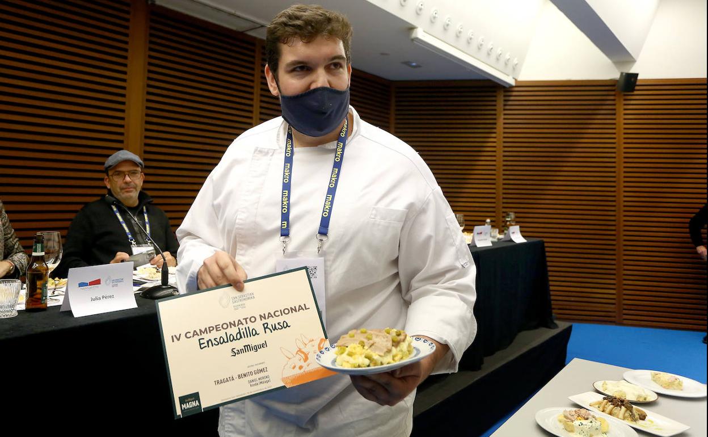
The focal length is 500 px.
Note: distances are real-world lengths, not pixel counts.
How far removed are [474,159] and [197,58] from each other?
4004 mm

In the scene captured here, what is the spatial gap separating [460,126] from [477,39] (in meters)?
1.58

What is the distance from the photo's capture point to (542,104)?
22.7ft

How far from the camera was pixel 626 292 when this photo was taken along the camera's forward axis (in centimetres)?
656

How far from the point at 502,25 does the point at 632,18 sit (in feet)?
4.67

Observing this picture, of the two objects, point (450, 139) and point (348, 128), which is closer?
point (348, 128)

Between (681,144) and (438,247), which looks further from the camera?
(681,144)

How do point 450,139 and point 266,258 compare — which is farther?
point 450,139

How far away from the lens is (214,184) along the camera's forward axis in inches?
52.8

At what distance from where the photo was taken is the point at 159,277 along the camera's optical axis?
2.65 meters

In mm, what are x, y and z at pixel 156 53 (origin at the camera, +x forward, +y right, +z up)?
(4660, -1837, 1531)

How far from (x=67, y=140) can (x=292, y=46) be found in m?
3.69

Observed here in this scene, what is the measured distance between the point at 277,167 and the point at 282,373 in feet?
1.68

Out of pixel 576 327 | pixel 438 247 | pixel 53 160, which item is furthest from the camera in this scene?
pixel 576 327

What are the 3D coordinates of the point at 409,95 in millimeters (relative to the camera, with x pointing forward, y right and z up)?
(7297, 805, 1795)

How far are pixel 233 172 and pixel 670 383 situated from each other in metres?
1.52

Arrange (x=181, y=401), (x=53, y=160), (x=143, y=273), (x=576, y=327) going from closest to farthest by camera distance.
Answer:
1. (x=181, y=401)
2. (x=143, y=273)
3. (x=53, y=160)
4. (x=576, y=327)

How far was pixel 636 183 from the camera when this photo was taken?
257 inches

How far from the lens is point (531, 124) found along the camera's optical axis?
6.97m

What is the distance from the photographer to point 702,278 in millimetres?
6367

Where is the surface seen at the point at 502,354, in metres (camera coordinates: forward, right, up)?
(3.97, 1.17, -1.08)

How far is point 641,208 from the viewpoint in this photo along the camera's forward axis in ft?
21.4

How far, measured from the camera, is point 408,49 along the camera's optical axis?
568cm
